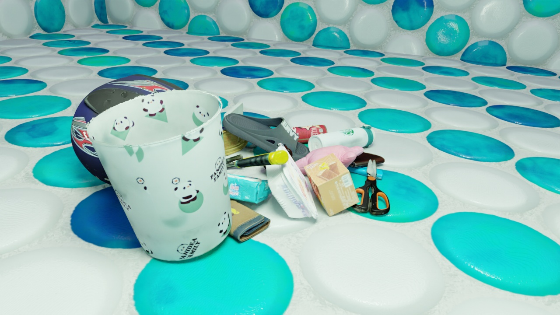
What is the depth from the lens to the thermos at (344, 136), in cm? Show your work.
Edge pixels: (308, 139), (373, 135)
Real span across the line of sight ≈ 19.3 cm
Span in pixels = √((373 − 308)² + (139 − 135)²) = 65 px
Focal length ≈ 400 px
Distance = focal length × real span / span in pixels = 400 × 19.3 / 65 = 118.8 cm
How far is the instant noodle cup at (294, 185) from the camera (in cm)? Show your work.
Edge pixels: (275, 150), (317, 214)
Real span across the line of sight ≈ 17.1 cm
Span in pixels = √((317 − 275)² + (214 − 150)²) = 77 px
Distance = focal length × real span / span in pixels = 400 × 17.1 / 77 = 88.8 cm
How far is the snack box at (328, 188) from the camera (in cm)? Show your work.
Edge pixels: (320, 158), (345, 209)
Real span across the line of sight ≈ 12.7 cm
Span in pixels = √((345 − 320)² + (209 − 158)²) = 57 px
Distance = focal length × real span / span in pixels = 400 × 12.7 / 57 = 89.1 cm
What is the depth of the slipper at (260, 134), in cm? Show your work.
Edge pixels: (222, 122), (308, 149)
Real span across the line of sight ≈ 25.3 cm
Span in pixels = √((308 − 222)² + (149 − 122)²) = 90 px
Distance = focal length × real span / span in pixels = 400 × 25.3 / 90 = 112.4 cm
